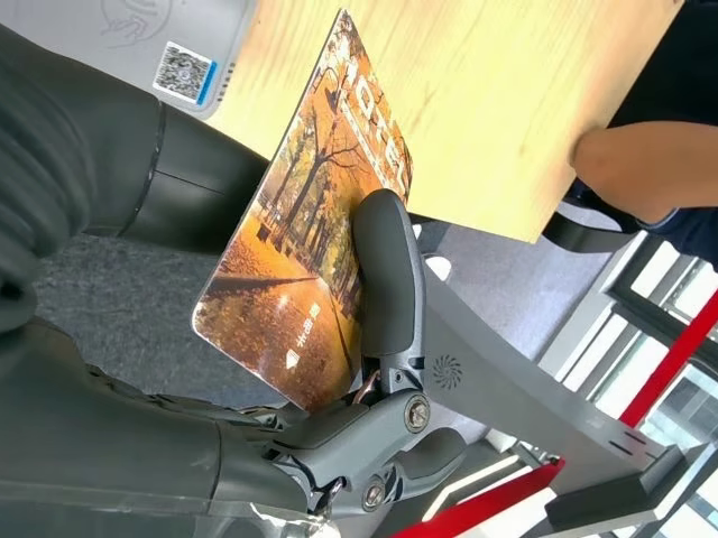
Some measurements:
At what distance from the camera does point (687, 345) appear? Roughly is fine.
Estimated at 121 centimetres.

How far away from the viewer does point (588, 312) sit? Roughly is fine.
That's 313 centimetres.

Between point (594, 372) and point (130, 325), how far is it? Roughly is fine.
About 325 centimetres apart.

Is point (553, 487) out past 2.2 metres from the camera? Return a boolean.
False

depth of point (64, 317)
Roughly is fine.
That's 112 centimetres.

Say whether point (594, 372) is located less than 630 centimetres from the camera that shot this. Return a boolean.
True

